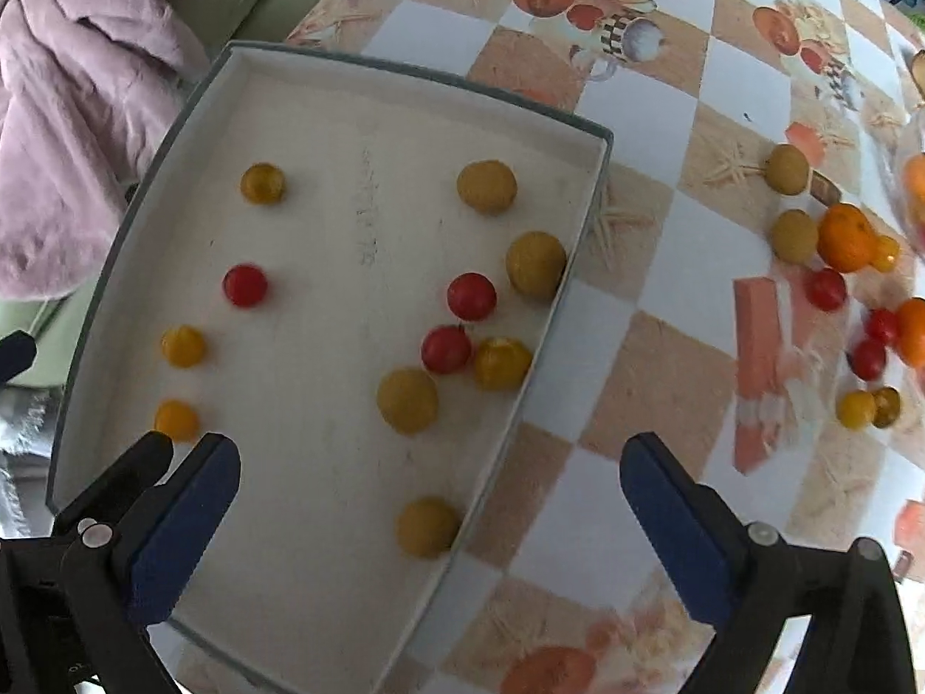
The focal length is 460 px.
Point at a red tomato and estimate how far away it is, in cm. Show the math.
Position in the image: (469, 295)
Edge pixels: (446, 296), (496, 296)
Size in the image = 496 − 446 = 50 px
Physical size ≈ 2.0 cm
Distance = focal length × physical size ÷ size in the image = 460 × 2.0 ÷ 50 = 18.4 cm
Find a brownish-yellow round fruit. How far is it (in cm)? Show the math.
Position in the image: (408, 396)
Edge pixels: (396, 370), (420, 430)
Size in the image = √((420 − 396)² + (430 − 370)²) = 65 px
Physical size ≈ 2.6 cm
Distance = focal length × physical size ÷ size in the image = 460 × 2.6 ÷ 65 = 18.4 cm
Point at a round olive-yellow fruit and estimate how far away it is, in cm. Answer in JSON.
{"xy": [785, 172], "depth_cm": 17.0}
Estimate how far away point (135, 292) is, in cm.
21.3
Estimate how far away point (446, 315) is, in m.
0.196
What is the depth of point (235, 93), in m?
0.227
